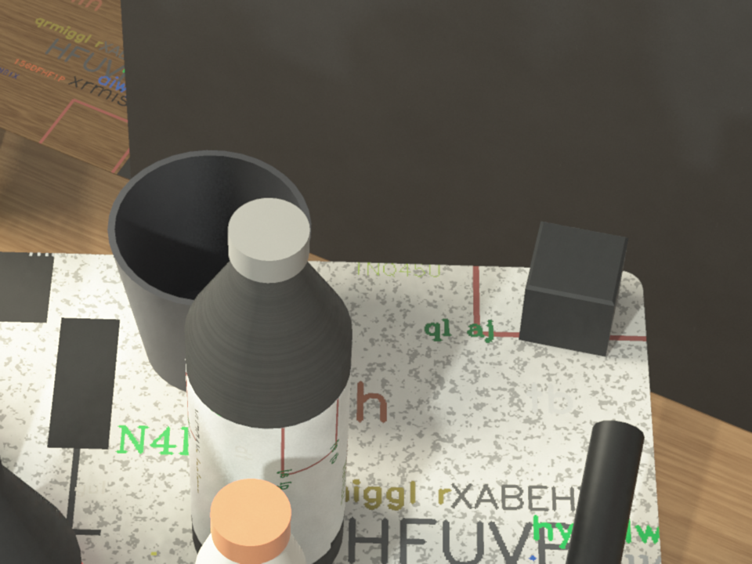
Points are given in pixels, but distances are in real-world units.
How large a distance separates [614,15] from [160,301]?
1.615 feet

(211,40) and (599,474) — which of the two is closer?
(599,474)

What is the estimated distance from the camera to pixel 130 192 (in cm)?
112.4

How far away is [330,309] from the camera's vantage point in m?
0.99

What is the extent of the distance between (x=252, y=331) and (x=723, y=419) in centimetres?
80.1

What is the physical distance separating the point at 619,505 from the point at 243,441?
0.16 meters

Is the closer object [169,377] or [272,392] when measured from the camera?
[272,392]

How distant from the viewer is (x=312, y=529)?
1065 millimetres

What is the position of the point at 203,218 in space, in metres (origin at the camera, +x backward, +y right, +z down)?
(-1.160, -0.077, -0.028)

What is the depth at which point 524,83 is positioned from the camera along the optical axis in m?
1.57

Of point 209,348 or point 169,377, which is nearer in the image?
point 209,348

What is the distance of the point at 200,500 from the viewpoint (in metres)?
1.06

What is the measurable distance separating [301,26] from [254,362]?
2.228 feet

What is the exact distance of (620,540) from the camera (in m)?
1.04

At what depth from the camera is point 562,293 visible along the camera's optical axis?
1.15 m

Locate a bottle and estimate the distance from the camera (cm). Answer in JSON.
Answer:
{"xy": [270, 378], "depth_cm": 98.0}

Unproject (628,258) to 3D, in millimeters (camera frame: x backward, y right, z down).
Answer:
(-1645, 160, -15)

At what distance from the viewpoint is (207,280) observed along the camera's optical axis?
1185mm
